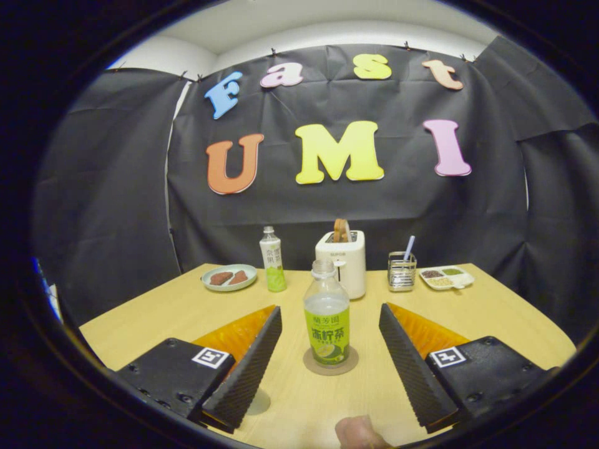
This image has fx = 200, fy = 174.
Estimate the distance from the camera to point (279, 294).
558 mm
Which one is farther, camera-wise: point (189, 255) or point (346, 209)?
point (189, 255)
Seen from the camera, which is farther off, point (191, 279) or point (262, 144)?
point (262, 144)
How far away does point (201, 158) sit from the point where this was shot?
925 mm
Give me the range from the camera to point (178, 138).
953 mm
